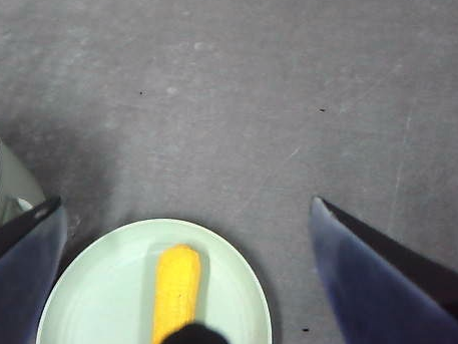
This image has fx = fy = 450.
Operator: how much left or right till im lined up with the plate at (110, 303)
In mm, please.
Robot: 69 mm to the left.
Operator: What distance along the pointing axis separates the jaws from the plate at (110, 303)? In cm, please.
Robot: ~21.0 cm.
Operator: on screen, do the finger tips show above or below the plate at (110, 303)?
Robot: Above.
